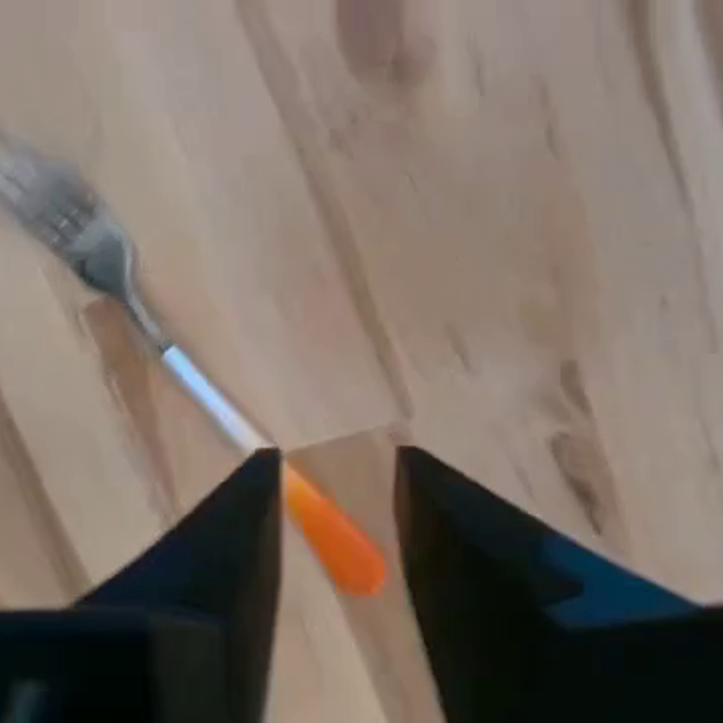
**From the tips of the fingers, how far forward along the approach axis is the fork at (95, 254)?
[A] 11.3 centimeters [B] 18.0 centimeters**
A

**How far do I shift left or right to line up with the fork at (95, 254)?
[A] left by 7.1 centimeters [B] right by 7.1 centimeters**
A

